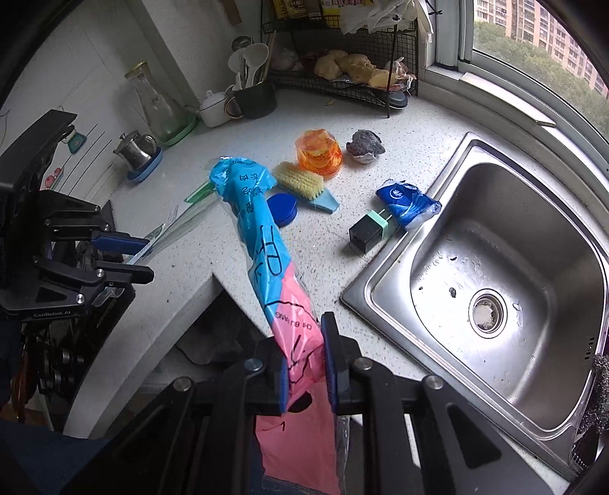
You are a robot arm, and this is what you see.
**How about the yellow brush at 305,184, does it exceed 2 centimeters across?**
Yep.

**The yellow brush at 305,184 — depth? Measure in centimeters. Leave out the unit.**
28.7

